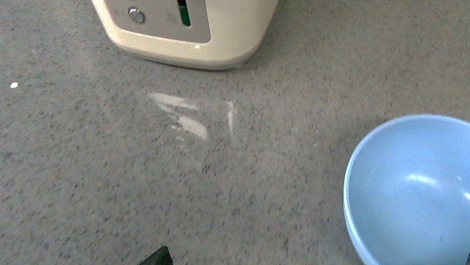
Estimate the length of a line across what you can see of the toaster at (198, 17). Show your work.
Actual span ≈ 14.8 cm
Edge pixels: (99, 17), (272, 17)
Span in pixels = 272 − 99 = 173 px
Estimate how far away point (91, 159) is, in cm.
28.2
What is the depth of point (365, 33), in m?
0.378
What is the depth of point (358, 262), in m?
0.249
